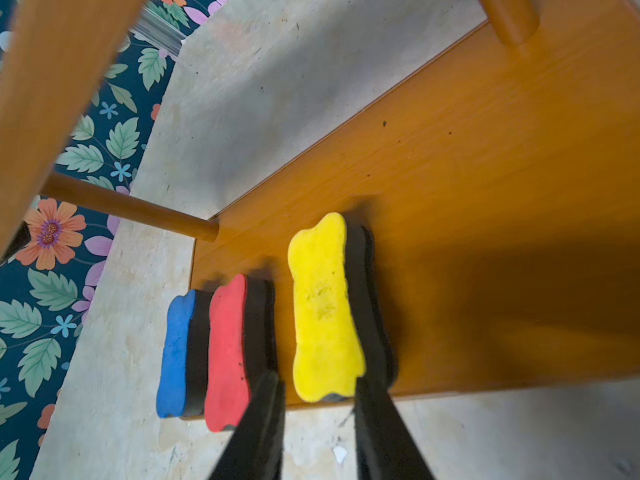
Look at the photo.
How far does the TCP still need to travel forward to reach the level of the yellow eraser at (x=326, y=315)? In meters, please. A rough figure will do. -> Approximately 0.04 meters.
